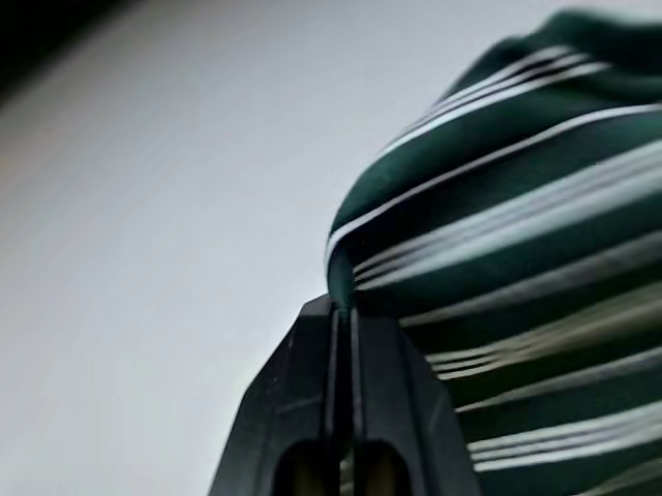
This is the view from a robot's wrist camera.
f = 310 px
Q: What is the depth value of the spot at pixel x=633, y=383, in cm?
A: 13.4 centimetres
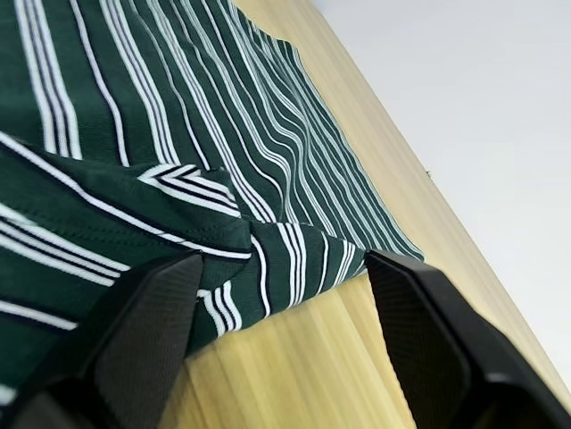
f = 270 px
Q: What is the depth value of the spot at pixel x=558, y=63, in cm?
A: 51.1 centimetres
